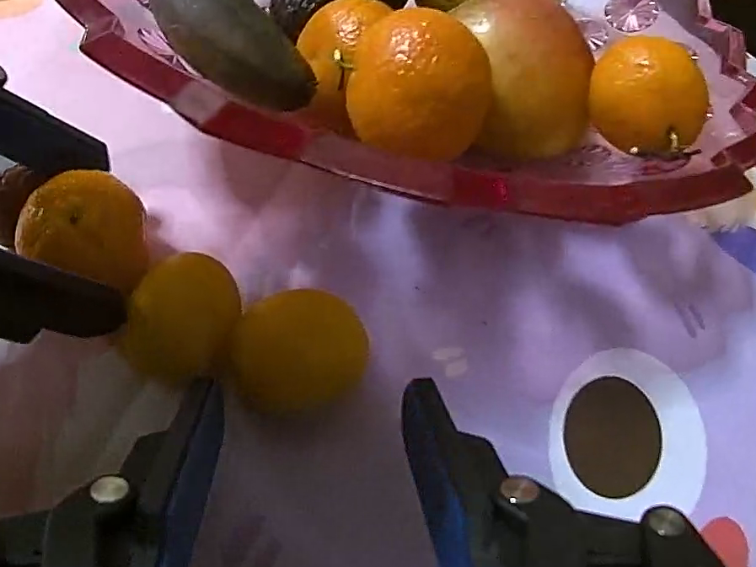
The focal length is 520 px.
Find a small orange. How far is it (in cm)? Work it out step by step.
Location: (298, 350)
Opposite edges: (230, 351), (369, 351)
Size in the image = 369 - 230 = 139 px
Physical size ≈ 3.4 cm
Depth = focal length × physical size / size in the image = 520 × 3.4 / 139 = 12.7 cm
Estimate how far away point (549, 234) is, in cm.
17.7
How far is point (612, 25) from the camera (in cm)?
20.8
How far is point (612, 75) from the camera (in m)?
0.127
